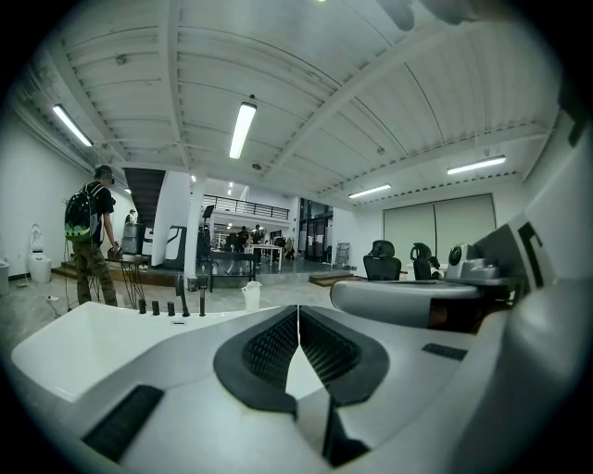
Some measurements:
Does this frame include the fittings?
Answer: yep
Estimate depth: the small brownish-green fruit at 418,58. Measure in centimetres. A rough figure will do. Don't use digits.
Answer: no small brownish-green fruit in view
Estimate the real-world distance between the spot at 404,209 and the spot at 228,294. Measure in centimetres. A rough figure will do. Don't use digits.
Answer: five hundred sixty-eight centimetres
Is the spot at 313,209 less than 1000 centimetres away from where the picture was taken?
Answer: yep
